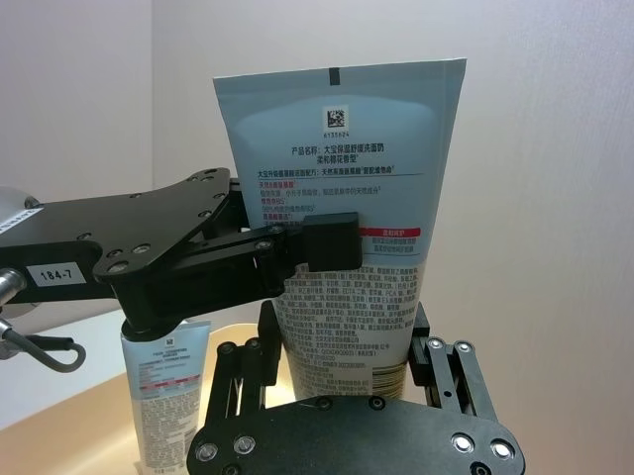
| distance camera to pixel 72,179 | 628 mm. |
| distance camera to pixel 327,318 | 146 mm. |
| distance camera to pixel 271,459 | 105 mm. |
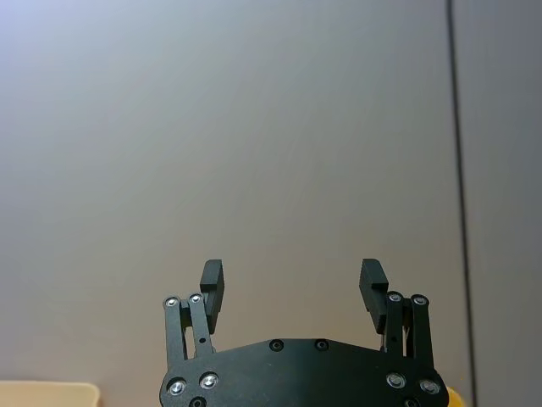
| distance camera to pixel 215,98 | 364 mm. |
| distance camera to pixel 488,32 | 285 mm. |
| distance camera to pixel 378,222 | 333 mm. |
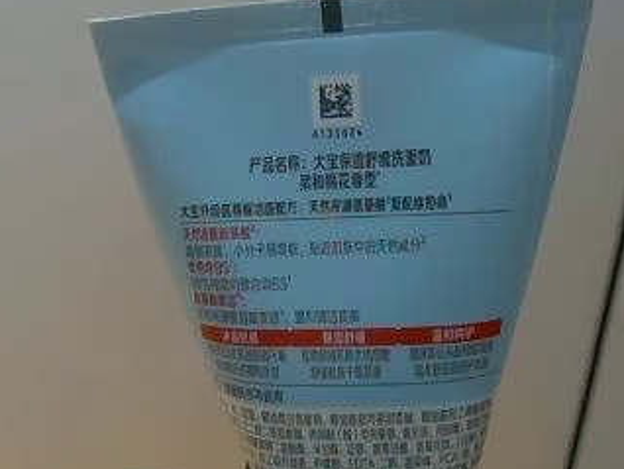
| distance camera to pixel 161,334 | 339 mm. |
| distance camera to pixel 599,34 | 291 mm. |
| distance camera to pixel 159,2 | 305 mm. |
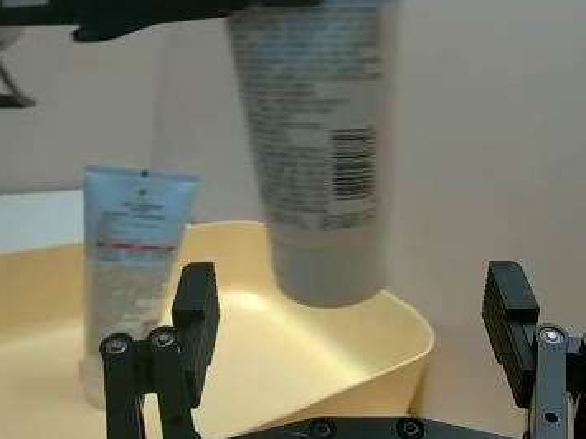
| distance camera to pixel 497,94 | 454 mm. |
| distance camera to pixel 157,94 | 848 mm. |
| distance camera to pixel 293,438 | 124 mm. |
